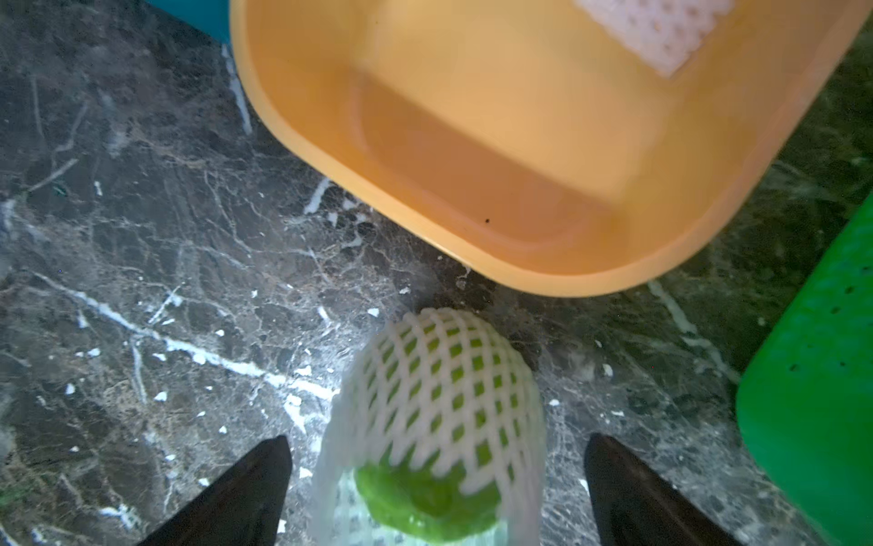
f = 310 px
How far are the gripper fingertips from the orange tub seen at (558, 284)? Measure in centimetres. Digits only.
6.1

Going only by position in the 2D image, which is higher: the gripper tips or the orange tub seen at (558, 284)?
the orange tub seen at (558, 284)

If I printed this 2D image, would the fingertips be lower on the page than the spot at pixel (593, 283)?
yes

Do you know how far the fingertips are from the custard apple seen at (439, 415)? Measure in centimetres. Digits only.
1.2

